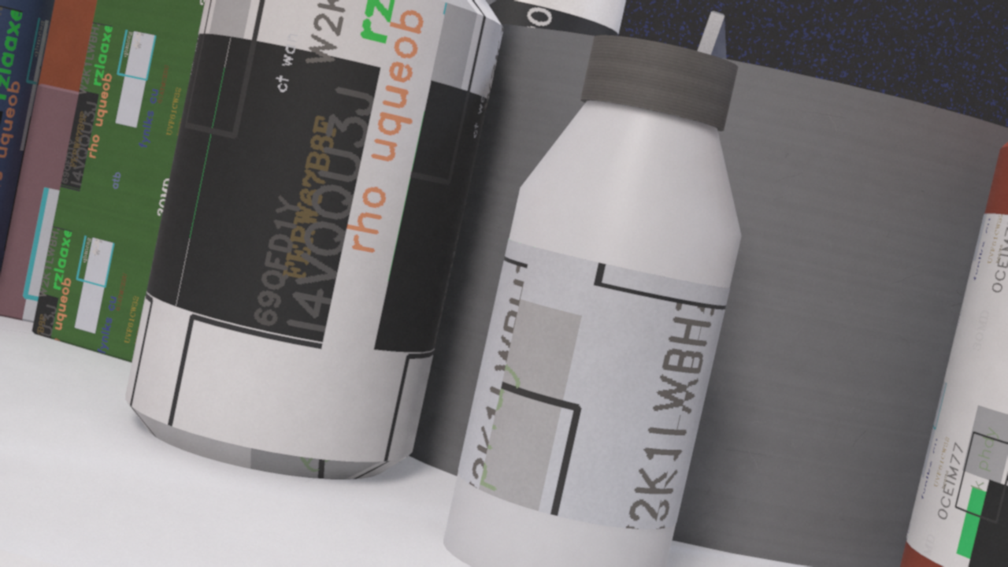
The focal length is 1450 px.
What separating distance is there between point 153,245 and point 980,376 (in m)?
0.24

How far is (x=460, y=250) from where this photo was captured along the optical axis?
37.6cm

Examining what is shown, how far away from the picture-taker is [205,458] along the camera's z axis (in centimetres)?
33.0

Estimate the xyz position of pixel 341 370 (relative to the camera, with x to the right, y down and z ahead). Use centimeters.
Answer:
(-3.6, 2.0, 32.6)

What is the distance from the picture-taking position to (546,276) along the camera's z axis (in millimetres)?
281

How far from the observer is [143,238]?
0.43m

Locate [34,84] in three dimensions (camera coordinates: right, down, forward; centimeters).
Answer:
(-14.8, -6.3, 45.7)

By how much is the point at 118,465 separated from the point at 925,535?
176 millimetres

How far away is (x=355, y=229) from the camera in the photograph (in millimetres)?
322

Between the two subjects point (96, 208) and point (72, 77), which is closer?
point (96, 208)

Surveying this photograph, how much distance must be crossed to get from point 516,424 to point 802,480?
0.328 ft

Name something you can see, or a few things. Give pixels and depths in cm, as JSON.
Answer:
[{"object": "bottle", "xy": [604, 323], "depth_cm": 27.7}]

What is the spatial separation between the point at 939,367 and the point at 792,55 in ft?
9.42

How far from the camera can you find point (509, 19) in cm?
63.3

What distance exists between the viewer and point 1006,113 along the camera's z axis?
3278 millimetres

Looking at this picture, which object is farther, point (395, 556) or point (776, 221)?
point (776, 221)

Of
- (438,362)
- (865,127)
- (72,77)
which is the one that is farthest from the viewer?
(72,77)

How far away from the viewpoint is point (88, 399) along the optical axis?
1.202 feet
